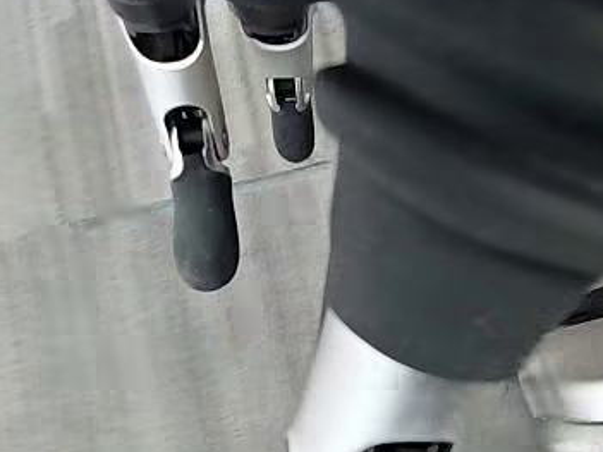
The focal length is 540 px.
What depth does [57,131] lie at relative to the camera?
0.706 meters

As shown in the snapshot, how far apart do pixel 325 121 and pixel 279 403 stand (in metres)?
0.571

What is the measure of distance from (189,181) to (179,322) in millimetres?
516

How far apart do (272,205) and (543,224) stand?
572 mm

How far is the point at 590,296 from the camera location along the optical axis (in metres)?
0.515

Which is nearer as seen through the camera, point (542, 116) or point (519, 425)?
point (542, 116)

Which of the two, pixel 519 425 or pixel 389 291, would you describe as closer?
pixel 389 291

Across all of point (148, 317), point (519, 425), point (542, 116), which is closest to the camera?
point (542, 116)

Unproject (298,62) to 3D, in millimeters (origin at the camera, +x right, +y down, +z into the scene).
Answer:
(-1, -48, 165)

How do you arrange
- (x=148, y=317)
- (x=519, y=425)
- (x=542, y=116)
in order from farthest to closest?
(x=148, y=317), (x=519, y=425), (x=542, y=116)

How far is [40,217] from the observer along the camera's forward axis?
69.8 cm

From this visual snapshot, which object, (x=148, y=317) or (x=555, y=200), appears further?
(x=148, y=317)

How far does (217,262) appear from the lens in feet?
0.505

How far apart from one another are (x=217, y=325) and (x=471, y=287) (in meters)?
0.586

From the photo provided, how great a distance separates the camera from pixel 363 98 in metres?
0.057

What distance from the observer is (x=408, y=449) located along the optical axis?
0.230ft

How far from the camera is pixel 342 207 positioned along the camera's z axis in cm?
6.5

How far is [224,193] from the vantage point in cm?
15.2

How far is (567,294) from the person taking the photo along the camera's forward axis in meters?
0.060

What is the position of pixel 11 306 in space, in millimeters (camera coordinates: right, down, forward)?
(-364, 103, 694)

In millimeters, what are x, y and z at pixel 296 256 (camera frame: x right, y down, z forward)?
(-5, 35, 607)

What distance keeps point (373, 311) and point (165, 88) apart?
0.331ft
